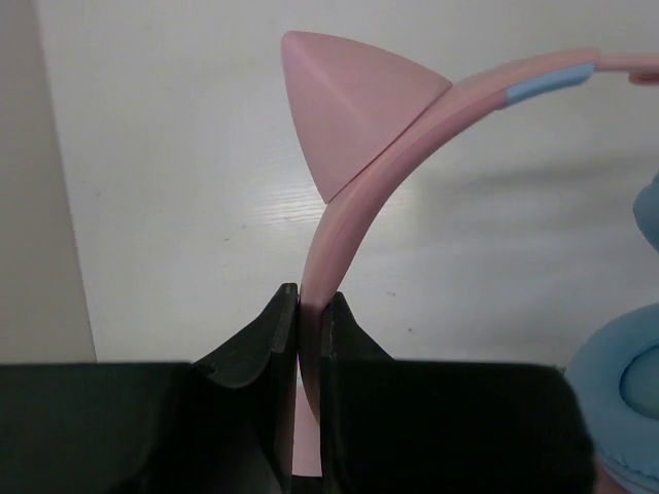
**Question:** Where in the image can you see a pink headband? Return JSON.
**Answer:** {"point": [360, 196]}

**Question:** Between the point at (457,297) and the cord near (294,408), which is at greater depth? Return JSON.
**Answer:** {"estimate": null}

